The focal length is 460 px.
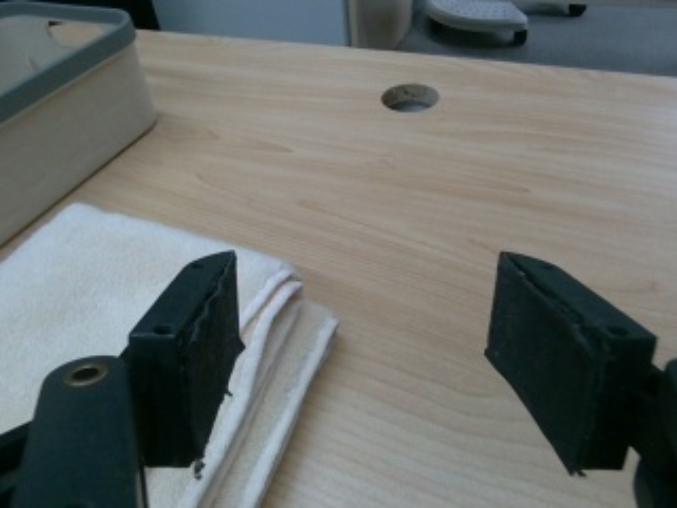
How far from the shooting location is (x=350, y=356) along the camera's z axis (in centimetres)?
22.9

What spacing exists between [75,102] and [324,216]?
20.1cm

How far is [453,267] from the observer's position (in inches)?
10.36

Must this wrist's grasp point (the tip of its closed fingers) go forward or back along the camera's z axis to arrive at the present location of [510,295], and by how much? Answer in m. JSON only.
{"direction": "back", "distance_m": 0.020}

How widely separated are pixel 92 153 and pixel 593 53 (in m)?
1.74

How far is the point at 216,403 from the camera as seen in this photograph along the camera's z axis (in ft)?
0.27

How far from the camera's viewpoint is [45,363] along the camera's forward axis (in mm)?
181

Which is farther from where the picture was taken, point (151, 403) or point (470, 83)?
point (470, 83)

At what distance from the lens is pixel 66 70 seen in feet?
1.02

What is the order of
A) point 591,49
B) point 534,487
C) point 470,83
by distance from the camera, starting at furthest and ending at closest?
point 591,49 → point 470,83 → point 534,487

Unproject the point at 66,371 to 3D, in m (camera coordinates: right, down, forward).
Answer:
(-0.039, 0.017, 0.065)

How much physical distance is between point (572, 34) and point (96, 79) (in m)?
1.85

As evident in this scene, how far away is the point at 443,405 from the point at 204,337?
6.26 inches

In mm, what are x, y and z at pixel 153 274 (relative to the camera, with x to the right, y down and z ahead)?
(-88, 10, 215)

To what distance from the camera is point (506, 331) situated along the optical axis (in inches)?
3.69

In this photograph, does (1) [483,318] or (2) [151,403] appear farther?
(1) [483,318]

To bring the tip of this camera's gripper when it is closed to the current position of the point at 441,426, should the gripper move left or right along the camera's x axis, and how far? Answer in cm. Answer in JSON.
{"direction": "right", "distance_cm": 3.9}

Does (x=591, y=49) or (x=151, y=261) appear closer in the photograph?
(x=151, y=261)

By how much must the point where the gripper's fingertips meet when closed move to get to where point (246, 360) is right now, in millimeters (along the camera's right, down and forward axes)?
(-43, 37, 74)

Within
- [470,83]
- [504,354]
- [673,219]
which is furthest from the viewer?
[470,83]

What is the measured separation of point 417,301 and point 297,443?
96mm

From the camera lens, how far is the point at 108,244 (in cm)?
22.2

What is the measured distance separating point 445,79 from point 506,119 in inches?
3.27

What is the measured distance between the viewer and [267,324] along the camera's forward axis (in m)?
0.19

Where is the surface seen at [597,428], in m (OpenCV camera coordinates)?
(0.039, 0.026, 0.070)

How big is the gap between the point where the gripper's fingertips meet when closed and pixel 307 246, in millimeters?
174

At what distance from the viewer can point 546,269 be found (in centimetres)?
9.0
